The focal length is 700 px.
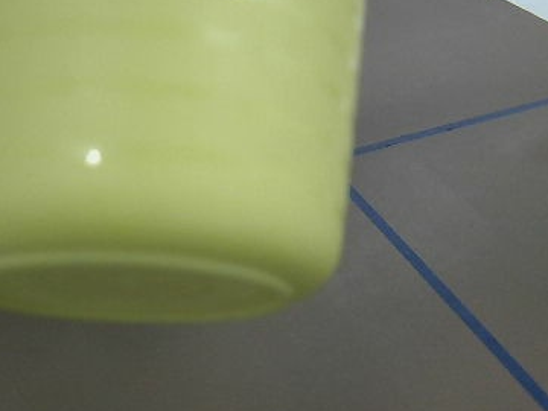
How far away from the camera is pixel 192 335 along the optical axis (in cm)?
49.9

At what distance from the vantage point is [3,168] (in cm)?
9.4

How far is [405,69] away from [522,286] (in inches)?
13.91

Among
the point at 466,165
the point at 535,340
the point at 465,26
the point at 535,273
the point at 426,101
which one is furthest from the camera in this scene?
the point at 465,26

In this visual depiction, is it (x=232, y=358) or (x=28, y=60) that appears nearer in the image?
(x=28, y=60)

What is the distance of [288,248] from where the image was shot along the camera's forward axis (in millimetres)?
106

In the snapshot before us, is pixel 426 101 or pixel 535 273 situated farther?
pixel 426 101

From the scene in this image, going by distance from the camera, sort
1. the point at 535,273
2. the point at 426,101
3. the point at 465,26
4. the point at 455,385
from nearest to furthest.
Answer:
the point at 455,385 → the point at 535,273 → the point at 426,101 → the point at 465,26

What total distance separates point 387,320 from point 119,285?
1.386 ft

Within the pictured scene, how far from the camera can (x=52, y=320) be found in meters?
0.507

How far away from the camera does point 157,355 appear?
1.589 feet

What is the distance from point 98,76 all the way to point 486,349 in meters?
0.451

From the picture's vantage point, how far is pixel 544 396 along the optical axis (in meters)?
0.467

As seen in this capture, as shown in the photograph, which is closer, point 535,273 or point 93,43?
point 93,43

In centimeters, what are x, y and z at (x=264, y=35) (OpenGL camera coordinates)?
(-0.1, 2.5, -10.4)

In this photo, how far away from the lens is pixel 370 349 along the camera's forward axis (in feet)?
1.623

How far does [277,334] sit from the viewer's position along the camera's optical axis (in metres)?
0.502

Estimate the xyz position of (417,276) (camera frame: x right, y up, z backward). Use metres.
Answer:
(0.108, -0.053, -0.552)

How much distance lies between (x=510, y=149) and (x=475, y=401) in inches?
11.92

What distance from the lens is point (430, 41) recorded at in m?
0.877

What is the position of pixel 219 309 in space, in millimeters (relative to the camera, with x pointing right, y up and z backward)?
(-10, -19, -128)

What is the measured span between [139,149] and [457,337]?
1.466ft
